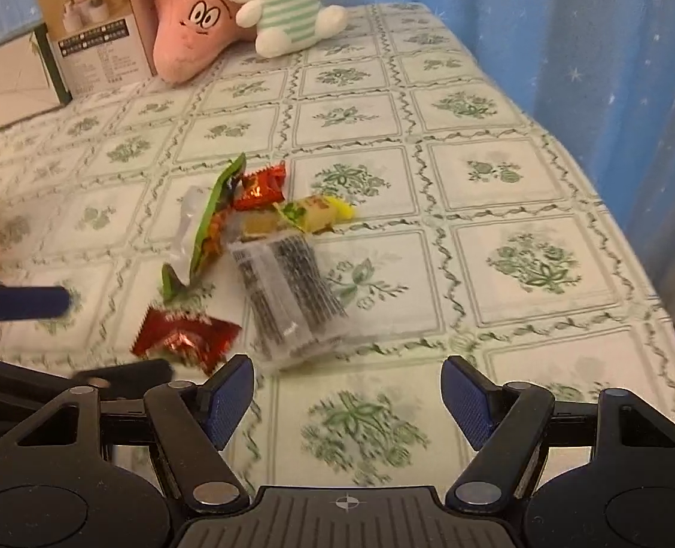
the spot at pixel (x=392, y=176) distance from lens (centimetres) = 30.3
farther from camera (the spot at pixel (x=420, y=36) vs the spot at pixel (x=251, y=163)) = spot at pixel (x=420, y=36)
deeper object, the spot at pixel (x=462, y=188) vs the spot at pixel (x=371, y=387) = spot at pixel (x=462, y=188)
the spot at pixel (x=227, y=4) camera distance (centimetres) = 46.2
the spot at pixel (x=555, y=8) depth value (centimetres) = 58.7
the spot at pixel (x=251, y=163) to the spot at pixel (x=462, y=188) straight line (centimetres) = 15.9
